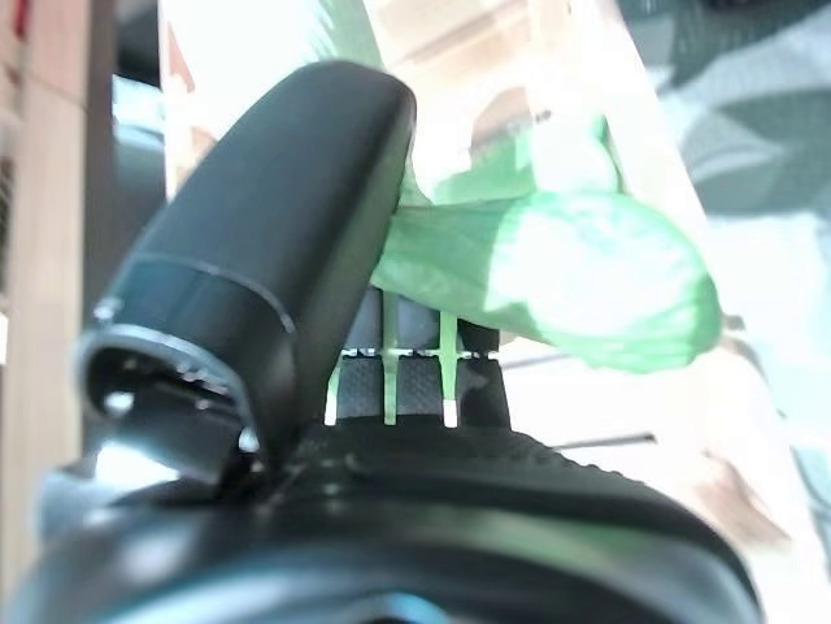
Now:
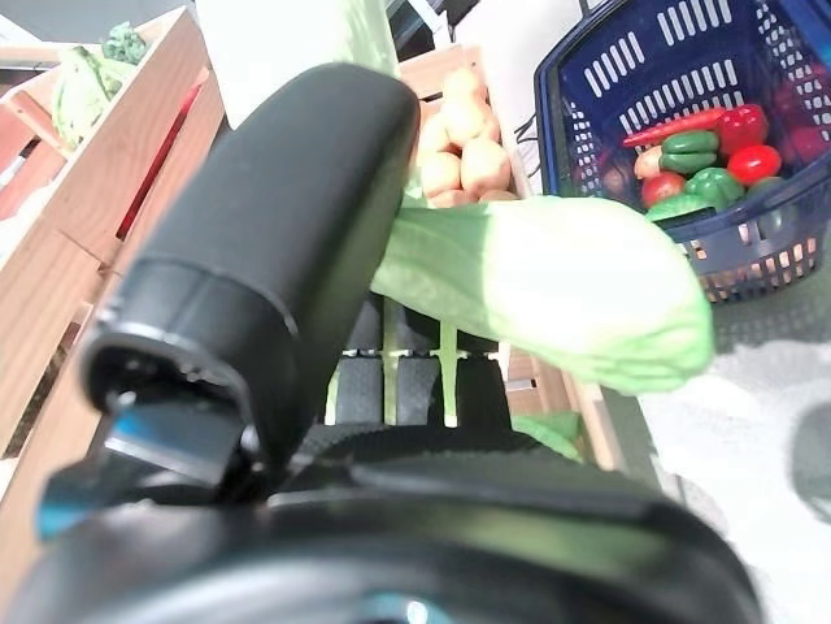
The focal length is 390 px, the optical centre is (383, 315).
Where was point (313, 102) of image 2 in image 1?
moved
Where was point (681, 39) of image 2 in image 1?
out of view
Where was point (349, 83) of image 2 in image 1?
moved
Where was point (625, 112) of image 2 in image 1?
out of view
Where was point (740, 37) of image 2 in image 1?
out of view
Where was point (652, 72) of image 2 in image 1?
out of view
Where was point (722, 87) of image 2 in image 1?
out of view
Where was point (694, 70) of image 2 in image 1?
out of view
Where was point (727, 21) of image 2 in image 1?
out of view
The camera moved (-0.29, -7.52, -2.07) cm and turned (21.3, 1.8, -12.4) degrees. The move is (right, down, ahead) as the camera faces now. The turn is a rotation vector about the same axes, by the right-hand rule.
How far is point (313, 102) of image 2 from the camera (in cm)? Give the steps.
In image 1: it moved, so can't triangulate
Depth by eye ≈ 7.3 cm
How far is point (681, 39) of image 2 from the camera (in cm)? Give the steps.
In image 1: out of view, so can't triangulate
Depth by eye ≈ 60.3 cm
